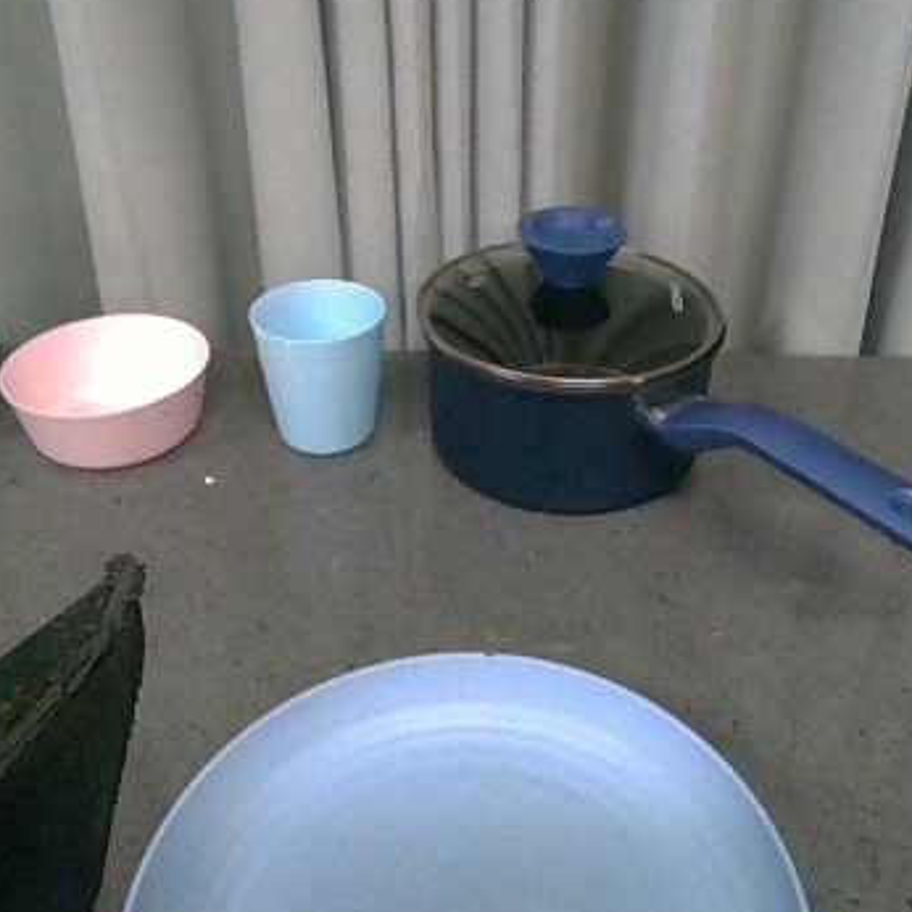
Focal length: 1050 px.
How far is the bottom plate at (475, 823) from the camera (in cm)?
36.4
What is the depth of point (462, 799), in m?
0.404
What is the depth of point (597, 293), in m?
0.613
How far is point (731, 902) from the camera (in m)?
0.358
